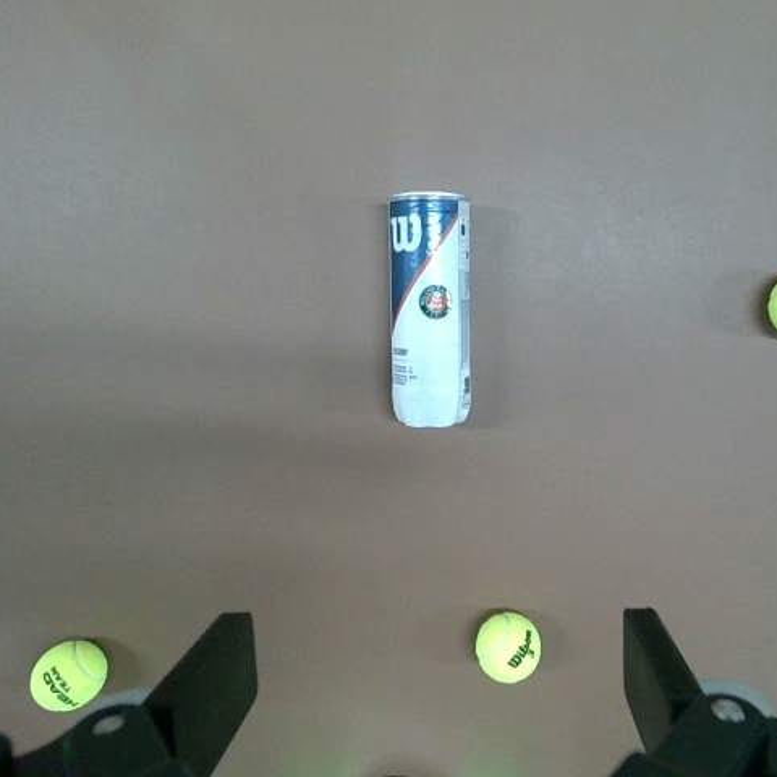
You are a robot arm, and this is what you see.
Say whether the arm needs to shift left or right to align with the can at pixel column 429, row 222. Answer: left
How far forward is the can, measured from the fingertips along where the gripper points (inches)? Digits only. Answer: 15.7
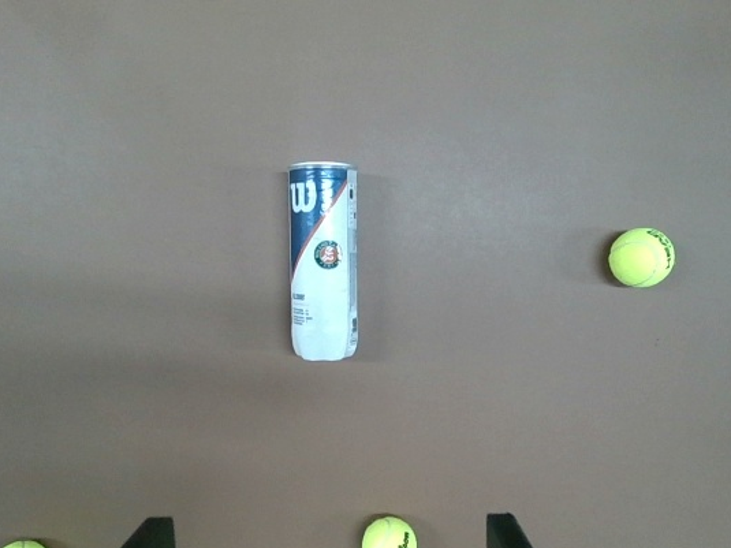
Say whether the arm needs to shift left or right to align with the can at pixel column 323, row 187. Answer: left
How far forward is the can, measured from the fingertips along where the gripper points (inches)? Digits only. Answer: 15.7
